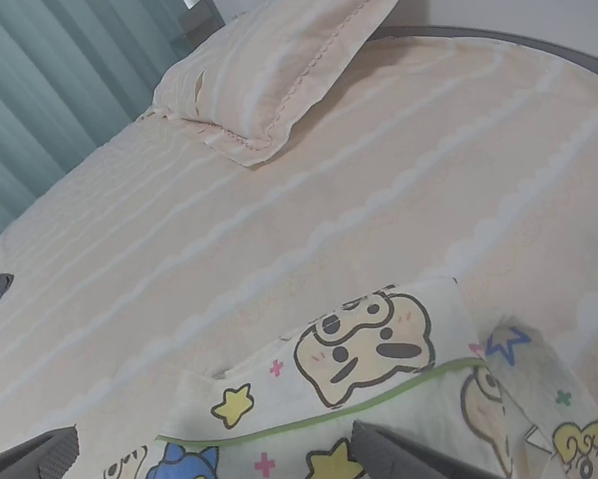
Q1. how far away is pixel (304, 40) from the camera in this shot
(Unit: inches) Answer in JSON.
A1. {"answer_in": 13.4}

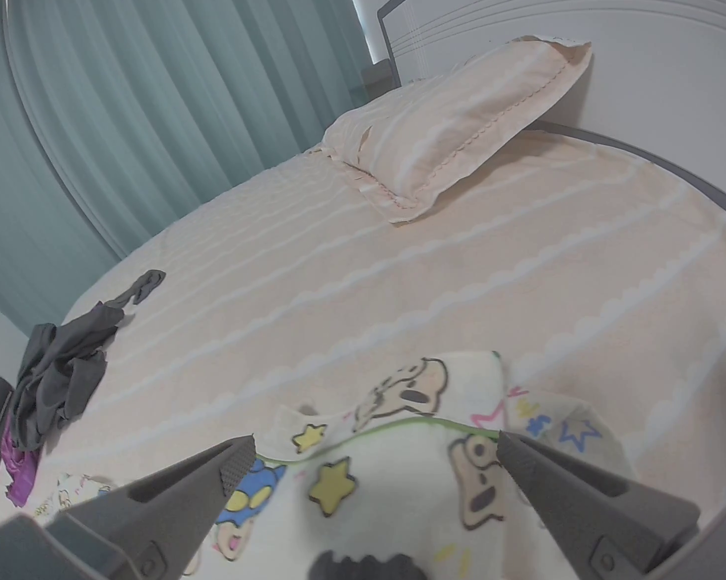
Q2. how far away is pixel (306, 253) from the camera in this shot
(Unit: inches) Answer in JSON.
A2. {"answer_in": 12.5}

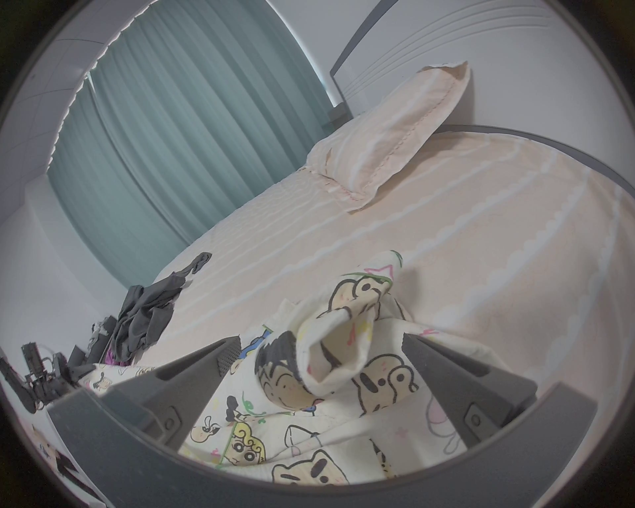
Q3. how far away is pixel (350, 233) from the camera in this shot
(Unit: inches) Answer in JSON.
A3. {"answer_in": 9.5}

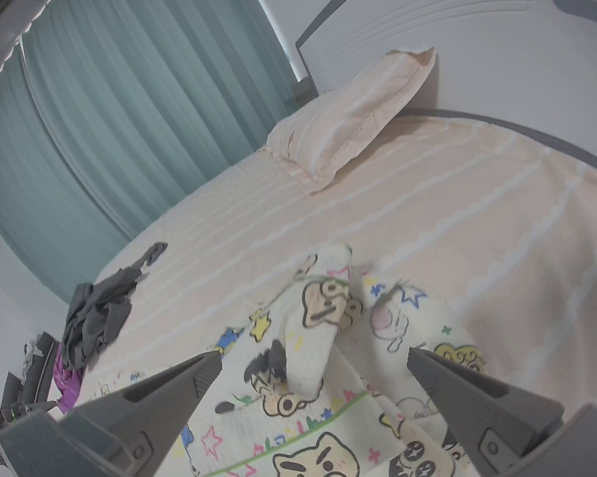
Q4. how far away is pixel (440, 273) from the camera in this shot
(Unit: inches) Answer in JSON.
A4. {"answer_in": 6.1}

